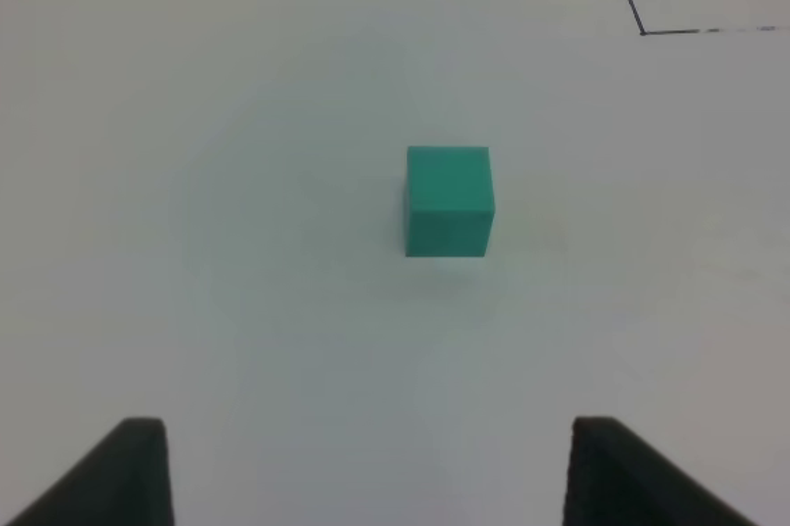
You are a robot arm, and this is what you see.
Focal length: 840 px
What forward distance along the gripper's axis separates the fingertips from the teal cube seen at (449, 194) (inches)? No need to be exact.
11 in forward.
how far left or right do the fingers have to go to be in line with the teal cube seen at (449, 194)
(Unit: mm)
Best guess: 43 mm to the right.
